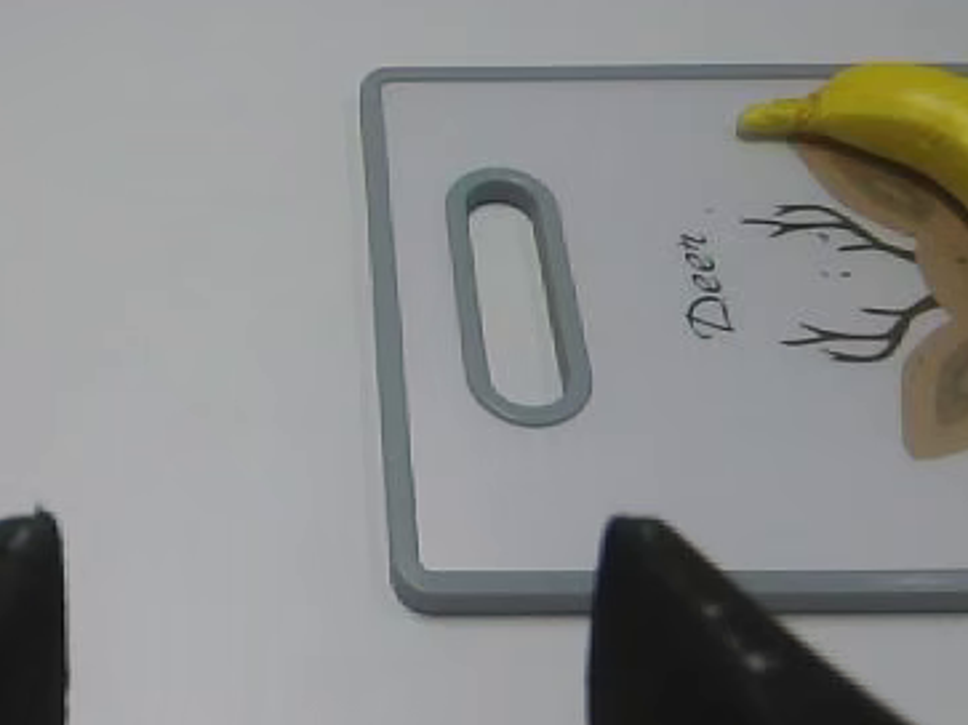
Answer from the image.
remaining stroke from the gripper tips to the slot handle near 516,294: 12.3 inches
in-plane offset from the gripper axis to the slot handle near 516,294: 2.7 inches to the right, 3.6 inches down
